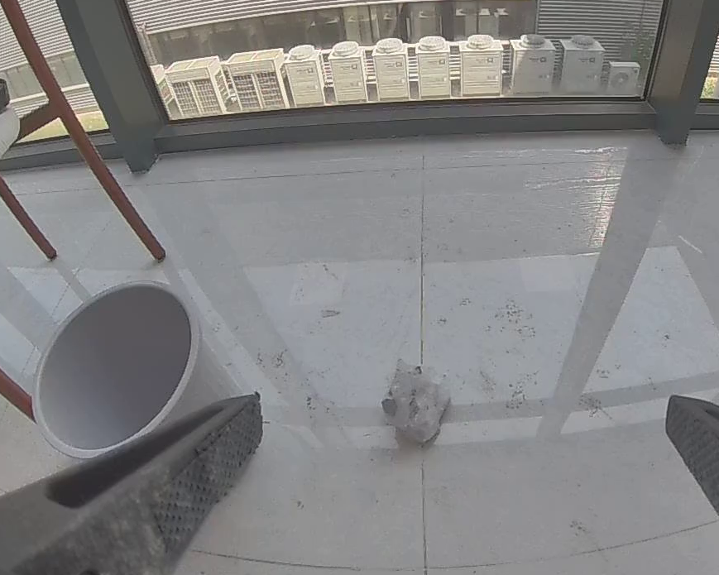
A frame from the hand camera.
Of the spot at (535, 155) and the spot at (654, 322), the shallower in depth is the spot at (654, 322).
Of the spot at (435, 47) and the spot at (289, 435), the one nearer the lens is the spot at (289, 435).
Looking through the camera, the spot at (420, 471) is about 543 mm away.
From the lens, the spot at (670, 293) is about 577 mm away.
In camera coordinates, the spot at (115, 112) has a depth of 897 mm.
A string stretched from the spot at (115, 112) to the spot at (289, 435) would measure 801 mm.
